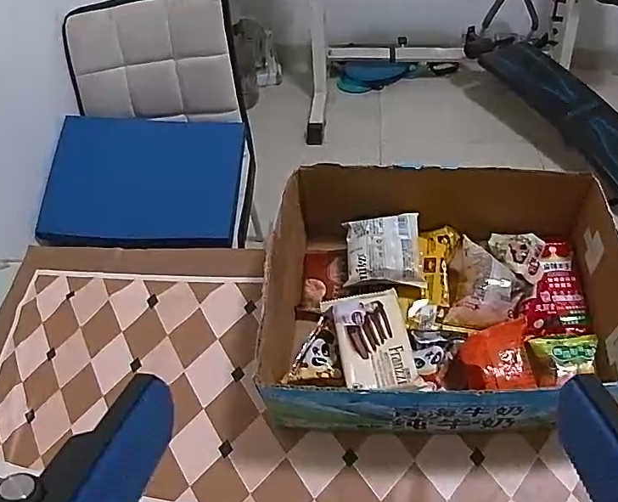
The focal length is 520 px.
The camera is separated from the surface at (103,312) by 56.7 cm.
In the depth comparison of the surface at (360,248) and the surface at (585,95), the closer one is the surface at (360,248).
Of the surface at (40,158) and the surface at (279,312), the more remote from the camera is the surface at (40,158).
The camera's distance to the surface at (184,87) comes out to 108.5 cm.
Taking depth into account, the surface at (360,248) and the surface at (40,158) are 78.3 cm apart.
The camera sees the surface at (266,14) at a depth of 201.9 cm.
